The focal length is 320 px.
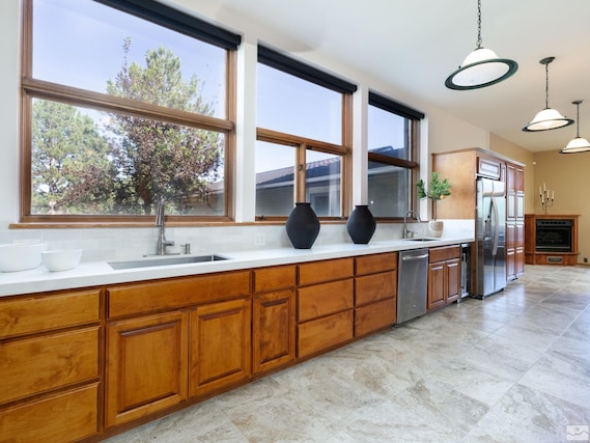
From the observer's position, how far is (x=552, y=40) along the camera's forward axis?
10.5 ft

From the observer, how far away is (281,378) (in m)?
2.31

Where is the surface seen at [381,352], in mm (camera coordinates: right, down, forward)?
(745, 1129, 2748)

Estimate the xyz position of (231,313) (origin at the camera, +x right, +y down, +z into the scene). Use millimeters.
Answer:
(-400, 586, 2025)

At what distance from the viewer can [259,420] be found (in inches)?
72.3

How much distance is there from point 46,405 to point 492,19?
417 centimetres

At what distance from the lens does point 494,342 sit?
2.93m

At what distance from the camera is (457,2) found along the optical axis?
104 inches

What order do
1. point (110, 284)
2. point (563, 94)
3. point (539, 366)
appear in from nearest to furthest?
point (110, 284) < point (539, 366) < point (563, 94)

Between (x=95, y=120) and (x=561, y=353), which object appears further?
(x=561, y=353)

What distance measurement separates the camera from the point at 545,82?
4160 millimetres

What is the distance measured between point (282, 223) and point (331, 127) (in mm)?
1462

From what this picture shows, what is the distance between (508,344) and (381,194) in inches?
87.7

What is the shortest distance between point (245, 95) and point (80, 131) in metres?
1.31

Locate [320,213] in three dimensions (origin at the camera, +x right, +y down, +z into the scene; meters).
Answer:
(0.30, -0.09, 3.64)

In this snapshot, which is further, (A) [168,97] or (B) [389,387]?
(A) [168,97]

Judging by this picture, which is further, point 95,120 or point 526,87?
point 526,87

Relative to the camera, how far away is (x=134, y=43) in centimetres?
247

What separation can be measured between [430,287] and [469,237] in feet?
4.37

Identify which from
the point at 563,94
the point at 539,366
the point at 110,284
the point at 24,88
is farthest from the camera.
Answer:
the point at 563,94

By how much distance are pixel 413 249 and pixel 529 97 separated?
10.9ft

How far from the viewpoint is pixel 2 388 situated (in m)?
1.35

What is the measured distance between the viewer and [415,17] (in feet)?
9.42
